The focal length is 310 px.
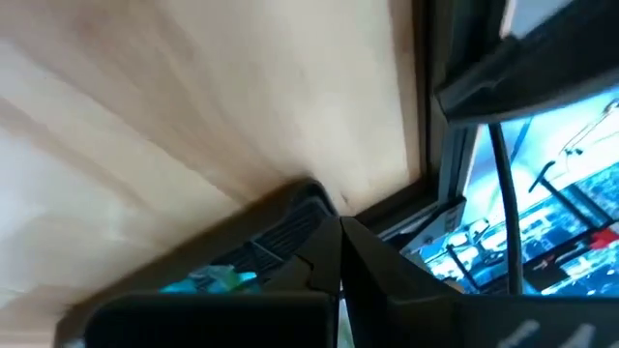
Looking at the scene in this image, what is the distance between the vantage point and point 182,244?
152 millimetres

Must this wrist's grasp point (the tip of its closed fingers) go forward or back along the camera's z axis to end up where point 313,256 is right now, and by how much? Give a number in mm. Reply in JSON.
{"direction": "back", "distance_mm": 35}

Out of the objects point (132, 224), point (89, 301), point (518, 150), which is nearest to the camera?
point (132, 224)

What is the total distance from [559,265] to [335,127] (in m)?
4.015

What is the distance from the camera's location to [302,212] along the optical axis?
14.9cm

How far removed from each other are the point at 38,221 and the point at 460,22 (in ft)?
0.493

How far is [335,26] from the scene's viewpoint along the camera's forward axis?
0.307ft

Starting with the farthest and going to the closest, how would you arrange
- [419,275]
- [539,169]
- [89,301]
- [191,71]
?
[539,169]
[89,301]
[191,71]
[419,275]

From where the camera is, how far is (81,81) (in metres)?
0.077

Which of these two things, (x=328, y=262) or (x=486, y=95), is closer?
(x=328, y=262)

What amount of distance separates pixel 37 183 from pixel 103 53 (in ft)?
0.163

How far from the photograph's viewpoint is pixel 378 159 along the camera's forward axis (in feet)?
0.537

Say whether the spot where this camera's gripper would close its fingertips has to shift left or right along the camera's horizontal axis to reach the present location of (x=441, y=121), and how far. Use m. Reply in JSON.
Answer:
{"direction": "right", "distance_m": 0.046}

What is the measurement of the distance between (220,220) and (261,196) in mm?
23

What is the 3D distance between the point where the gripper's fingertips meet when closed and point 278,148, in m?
0.041

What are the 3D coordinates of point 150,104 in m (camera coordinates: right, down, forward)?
(-0.045, -0.020, 0.089)

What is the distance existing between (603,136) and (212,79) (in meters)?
4.336

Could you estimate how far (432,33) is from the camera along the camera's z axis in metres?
0.100

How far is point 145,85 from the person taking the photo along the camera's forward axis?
0.085m

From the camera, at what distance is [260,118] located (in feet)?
0.362

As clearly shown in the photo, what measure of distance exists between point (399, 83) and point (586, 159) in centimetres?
456.4

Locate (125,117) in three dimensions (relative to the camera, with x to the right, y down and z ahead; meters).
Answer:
(-0.053, -0.017, 0.089)

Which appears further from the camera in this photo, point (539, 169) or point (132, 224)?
point (539, 169)

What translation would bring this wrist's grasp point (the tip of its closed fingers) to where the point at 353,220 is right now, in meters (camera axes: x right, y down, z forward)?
(0.003, -0.004, -0.008)

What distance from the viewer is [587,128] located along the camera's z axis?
2.894 m

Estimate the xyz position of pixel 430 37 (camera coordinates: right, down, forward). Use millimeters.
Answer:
(40, -45, 102)

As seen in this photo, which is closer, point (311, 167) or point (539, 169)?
point (311, 167)
